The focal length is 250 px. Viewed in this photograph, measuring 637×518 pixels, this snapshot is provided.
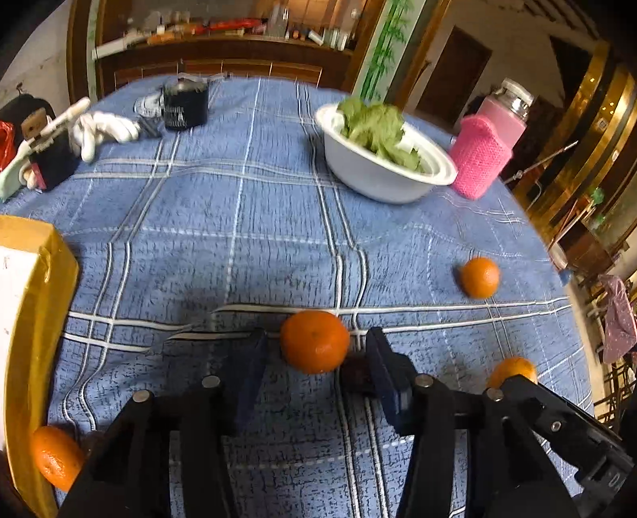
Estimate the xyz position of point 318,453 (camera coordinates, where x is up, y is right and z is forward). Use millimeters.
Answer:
(-95, 0, 93)

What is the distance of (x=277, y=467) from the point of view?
8.5cm

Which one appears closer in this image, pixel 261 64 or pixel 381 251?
pixel 381 251

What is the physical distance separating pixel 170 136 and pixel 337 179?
18.8 cm

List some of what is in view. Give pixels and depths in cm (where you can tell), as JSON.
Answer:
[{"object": "bench", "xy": [246, 207], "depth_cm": 17.5}, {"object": "yellow-sided box", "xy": [35, 320]}, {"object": "small black pot", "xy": [185, 104], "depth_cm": 20.8}, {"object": "brighter orange", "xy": [315, 341], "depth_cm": 10.5}]

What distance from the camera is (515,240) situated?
0.27 meters

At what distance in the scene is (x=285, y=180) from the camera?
20.6 centimetres

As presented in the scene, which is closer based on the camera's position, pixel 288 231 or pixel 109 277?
pixel 109 277

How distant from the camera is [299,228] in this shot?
0.581 ft

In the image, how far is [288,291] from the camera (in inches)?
5.09

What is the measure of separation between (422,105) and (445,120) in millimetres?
531

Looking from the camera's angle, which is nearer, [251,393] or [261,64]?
[251,393]

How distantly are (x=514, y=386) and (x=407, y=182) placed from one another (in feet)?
0.54

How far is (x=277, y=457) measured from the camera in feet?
0.29

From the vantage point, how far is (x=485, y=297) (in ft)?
0.57

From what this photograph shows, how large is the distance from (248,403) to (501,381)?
0.12 metres

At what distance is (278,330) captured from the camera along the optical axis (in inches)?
4.83

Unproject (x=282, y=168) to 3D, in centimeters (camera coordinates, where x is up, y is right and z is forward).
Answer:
(8.3, -3.3, 21.5)
